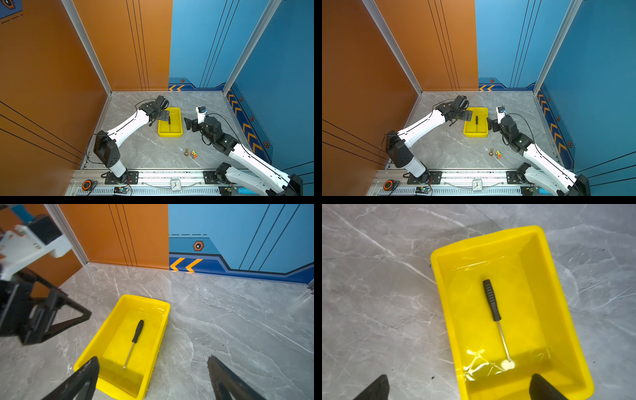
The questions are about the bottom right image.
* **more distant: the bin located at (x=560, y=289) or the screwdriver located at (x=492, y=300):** screwdriver
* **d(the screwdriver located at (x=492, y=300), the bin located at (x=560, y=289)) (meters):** 0.105
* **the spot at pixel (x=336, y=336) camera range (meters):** 0.246
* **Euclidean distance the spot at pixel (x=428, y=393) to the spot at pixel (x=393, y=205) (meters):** 0.364
